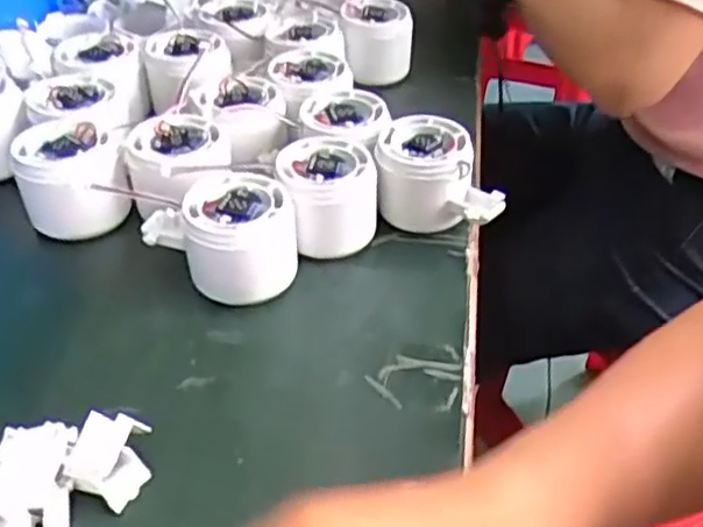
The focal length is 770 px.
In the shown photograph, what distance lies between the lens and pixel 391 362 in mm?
391

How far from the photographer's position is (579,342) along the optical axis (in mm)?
841

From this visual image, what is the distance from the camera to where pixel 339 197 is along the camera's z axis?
426 millimetres

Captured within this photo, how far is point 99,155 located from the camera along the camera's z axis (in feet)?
1.476

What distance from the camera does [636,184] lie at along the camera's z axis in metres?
0.800

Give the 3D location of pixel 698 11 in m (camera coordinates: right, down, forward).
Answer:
(0.257, -0.187, 0.554)

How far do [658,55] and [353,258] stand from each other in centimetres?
29.5

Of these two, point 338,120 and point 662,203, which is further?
point 662,203

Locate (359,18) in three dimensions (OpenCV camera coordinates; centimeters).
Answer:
(0.6, -18.9, 59.8)

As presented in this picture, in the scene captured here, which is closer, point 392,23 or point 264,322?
point 264,322

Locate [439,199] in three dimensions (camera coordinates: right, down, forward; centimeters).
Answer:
(5.3, -3.8, 45.6)

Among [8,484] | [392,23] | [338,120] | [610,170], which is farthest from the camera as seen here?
[610,170]

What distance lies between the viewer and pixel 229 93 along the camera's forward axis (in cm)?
51.0

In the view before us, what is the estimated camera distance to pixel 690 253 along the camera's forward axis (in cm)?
73.7

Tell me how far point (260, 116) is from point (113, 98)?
9.8 cm

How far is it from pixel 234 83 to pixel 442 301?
8.10 inches

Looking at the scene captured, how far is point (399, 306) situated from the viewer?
41.8 cm

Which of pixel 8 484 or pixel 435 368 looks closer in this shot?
pixel 8 484

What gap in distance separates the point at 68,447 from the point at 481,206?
25.6cm

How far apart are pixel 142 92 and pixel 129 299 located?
0.170 metres

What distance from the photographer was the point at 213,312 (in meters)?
0.422

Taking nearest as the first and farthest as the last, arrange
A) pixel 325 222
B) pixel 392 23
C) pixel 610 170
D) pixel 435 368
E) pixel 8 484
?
pixel 8 484 → pixel 435 368 → pixel 325 222 → pixel 392 23 → pixel 610 170

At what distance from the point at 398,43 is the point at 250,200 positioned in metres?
0.250
